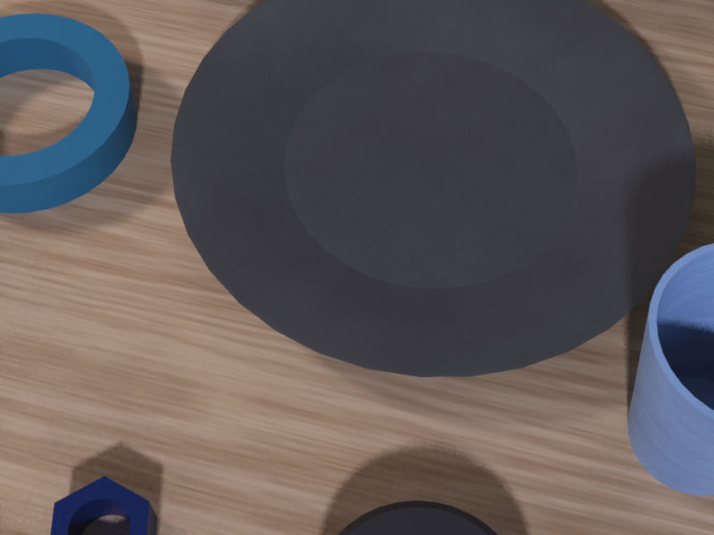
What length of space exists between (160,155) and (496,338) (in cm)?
19.9

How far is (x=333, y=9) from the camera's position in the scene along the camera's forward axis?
23.46 inches

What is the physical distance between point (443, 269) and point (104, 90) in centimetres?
19.2

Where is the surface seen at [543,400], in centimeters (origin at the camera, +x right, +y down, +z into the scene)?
(8.4, 6.0, 49.4)

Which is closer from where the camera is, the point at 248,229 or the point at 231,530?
the point at 231,530

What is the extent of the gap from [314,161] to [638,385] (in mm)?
203

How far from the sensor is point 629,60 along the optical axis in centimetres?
57.2

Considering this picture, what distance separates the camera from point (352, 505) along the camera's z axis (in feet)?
1.538

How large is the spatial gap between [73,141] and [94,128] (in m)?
0.012

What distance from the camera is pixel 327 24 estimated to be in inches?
23.35

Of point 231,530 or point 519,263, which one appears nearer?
point 231,530

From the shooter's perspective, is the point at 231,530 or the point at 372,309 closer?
the point at 231,530

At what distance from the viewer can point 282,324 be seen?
1.607 ft

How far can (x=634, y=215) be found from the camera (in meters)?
0.529

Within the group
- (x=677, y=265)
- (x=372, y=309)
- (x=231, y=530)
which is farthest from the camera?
(x=372, y=309)

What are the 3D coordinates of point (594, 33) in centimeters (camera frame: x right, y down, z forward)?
(12.5, -12.4, 58.3)

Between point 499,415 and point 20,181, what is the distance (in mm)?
250

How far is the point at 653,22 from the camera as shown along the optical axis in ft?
2.006

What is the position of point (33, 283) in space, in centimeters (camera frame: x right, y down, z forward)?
(-15.4, 0.7, 52.5)

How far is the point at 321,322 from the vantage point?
1.624ft

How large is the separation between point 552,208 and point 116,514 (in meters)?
0.250

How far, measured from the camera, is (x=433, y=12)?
0.600m

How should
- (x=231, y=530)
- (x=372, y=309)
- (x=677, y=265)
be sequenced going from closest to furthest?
(x=677, y=265)
(x=231, y=530)
(x=372, y=309)
